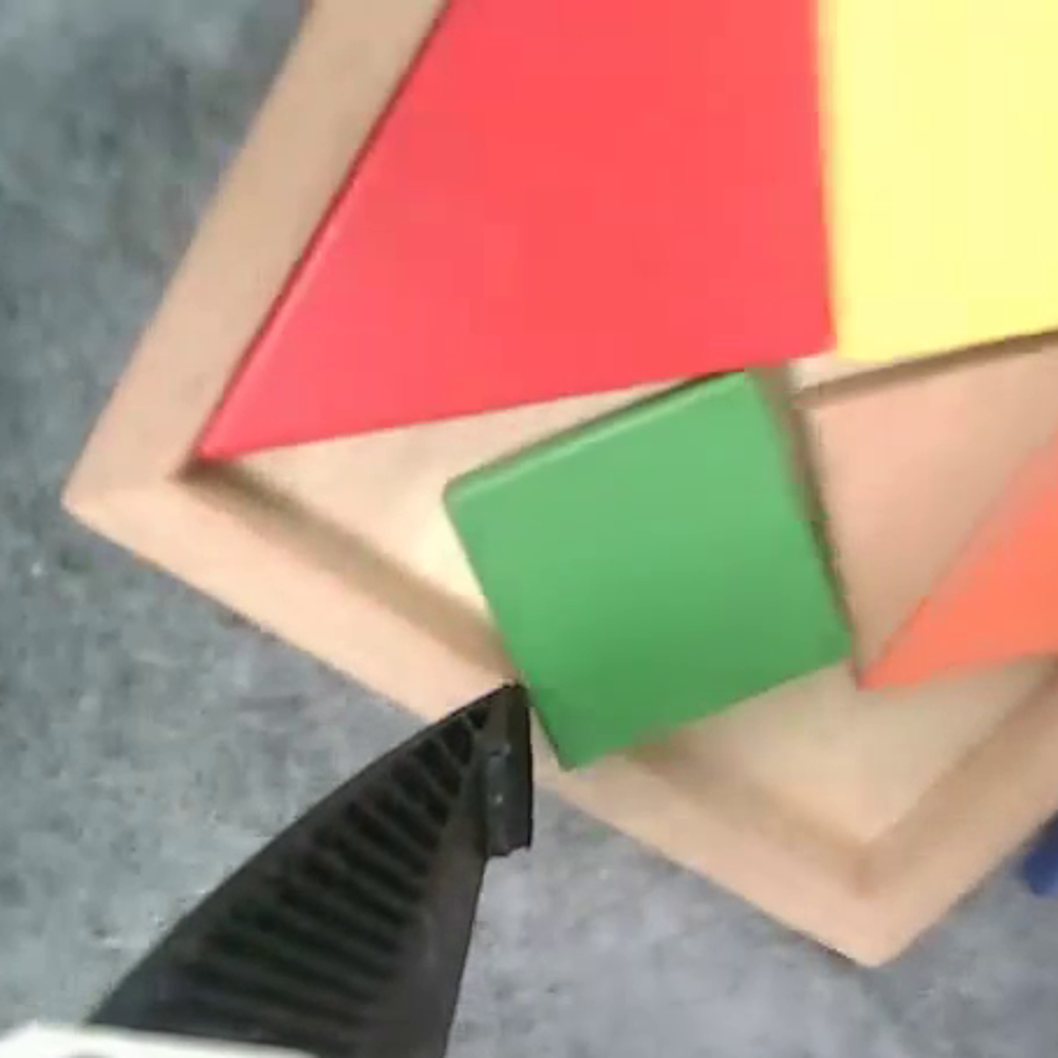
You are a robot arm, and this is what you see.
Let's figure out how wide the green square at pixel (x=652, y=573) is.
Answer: The green square at pixel (x=652, y=573): about 4.0 cm.
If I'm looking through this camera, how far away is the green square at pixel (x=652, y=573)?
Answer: 12.3 cm.
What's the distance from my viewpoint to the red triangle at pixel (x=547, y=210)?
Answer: It's roughly 10.6 cm from the lens.
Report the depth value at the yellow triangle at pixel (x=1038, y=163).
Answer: Roughly 10.7 cm.
